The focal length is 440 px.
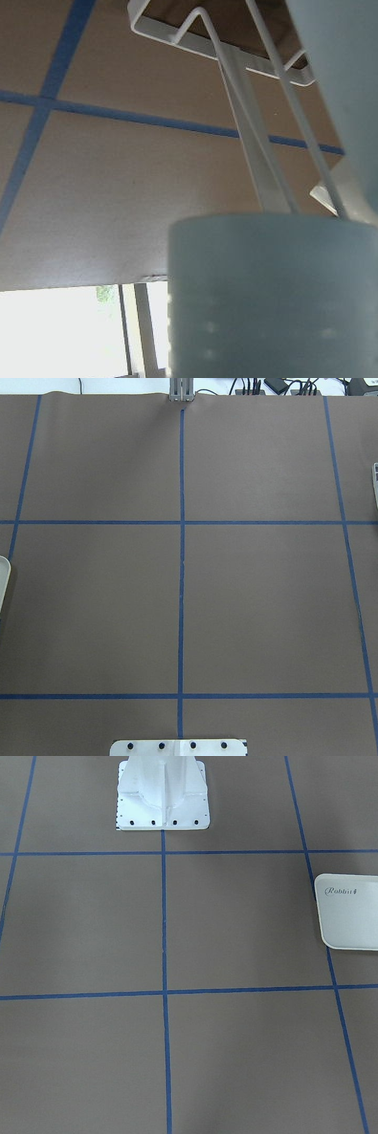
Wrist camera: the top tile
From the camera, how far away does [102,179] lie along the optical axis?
0.382 metres

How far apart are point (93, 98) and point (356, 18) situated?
222 mm

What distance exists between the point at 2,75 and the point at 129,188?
170mm

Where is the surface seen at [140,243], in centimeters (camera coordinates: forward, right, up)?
(54.0, -5.8, -6.5)

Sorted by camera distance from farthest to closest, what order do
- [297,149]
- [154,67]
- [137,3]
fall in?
[297,149]
[154,67]
[137,3]

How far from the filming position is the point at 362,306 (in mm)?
105

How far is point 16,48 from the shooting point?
9.39 inches

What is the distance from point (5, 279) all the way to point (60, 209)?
20.1 centimetres

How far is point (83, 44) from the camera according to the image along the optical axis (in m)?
0.243

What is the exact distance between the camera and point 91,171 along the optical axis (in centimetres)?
36.8

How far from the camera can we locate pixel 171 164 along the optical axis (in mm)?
380

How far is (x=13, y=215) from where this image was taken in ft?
1.355

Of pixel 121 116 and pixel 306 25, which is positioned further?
pixel 121 116

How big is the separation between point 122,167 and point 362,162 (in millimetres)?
297

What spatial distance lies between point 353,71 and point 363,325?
0.198ft

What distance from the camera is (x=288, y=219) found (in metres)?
0.100

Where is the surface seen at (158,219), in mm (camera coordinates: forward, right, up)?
(483, -33, -33)

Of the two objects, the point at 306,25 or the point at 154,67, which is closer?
the point at 306,25

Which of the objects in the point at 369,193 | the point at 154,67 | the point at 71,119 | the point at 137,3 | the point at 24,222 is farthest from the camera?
the point at 24,222

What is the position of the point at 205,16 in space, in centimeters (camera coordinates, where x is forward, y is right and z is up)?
(21.1, 0.8, 8.3)

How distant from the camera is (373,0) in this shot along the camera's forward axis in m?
0.081

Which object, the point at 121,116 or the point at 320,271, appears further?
the point at 121,116

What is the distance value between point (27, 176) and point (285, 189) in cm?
24.5
